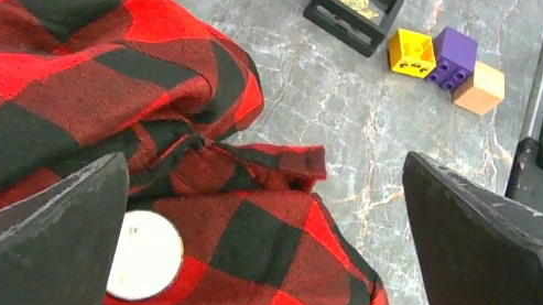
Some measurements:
In the pointing direction, the distance still to close between the jaws and the round badge at pixel (149, 252) is 11 millimetres.
The distance separating the garment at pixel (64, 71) from the fingertips is 87 millimetres.
Compared with the fingertips, the yellow brick at pixel (411, 55) sits off to the side by 120 millimetres right.
Measured sideways from the fingers, the position of the round badge at pixel (149, 252) is 57 millimetres left.
Measured along the approach axis, the fingertips are short of the yellow brick at pixel (411, 55) by 205 millimetres.
